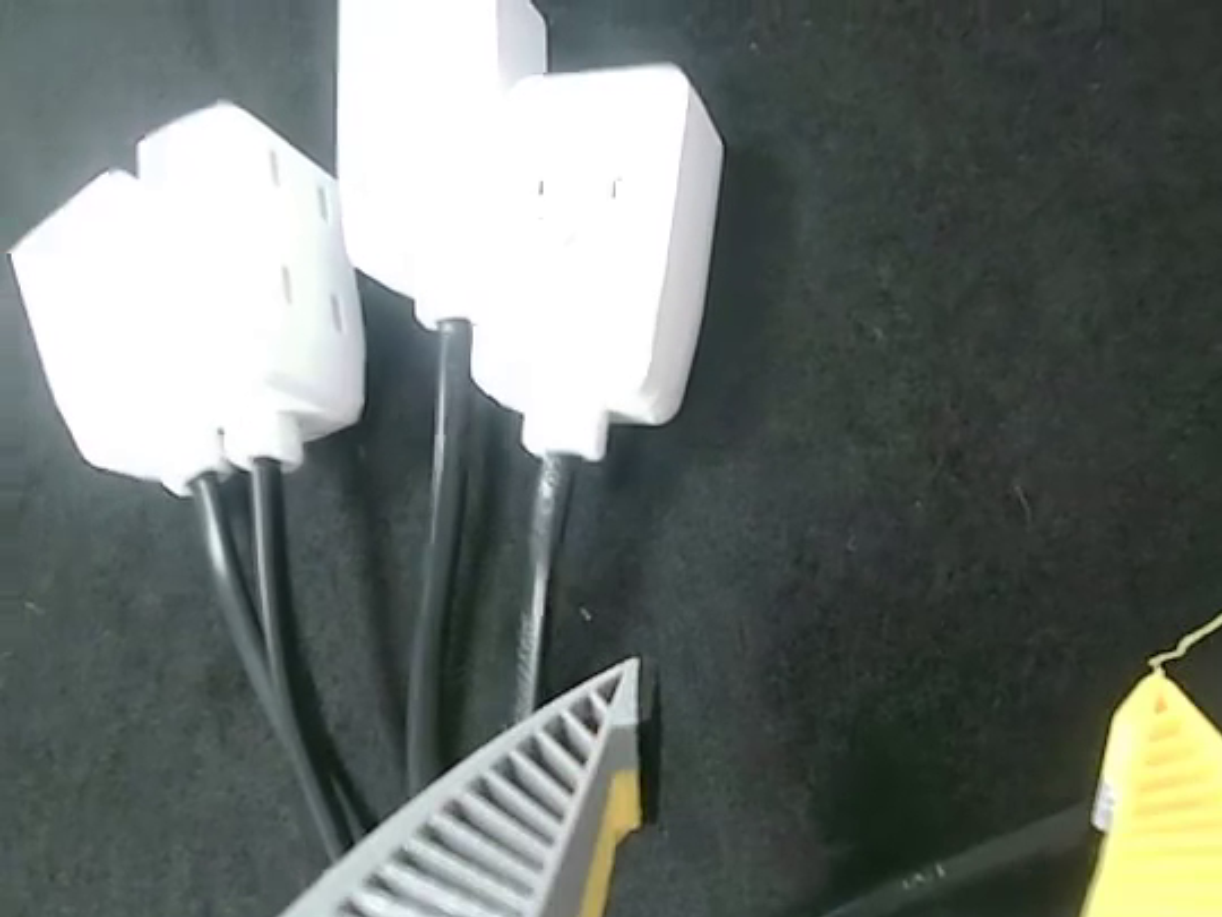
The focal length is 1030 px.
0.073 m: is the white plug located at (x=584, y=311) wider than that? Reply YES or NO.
NO
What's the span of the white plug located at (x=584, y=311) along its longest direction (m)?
0.057
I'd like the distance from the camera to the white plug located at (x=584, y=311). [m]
0.149
